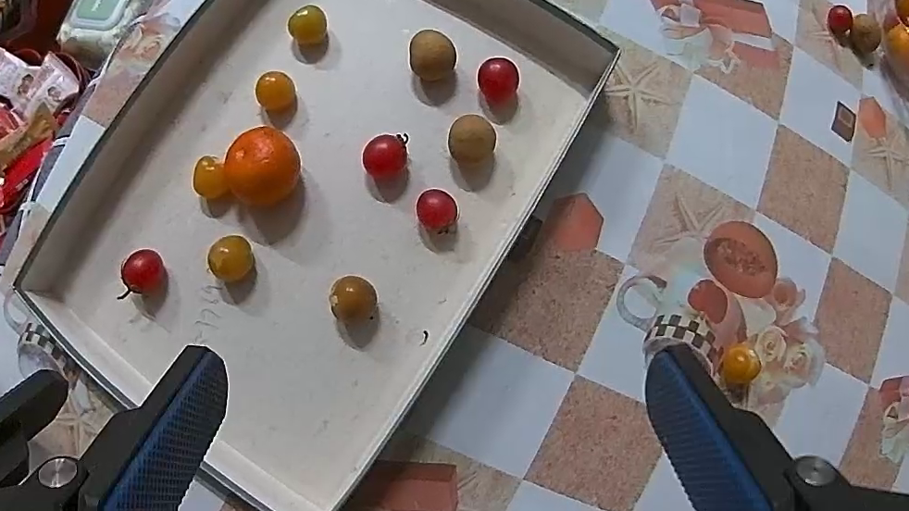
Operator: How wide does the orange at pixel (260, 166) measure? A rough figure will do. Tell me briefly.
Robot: I'd estimate 0.04m.
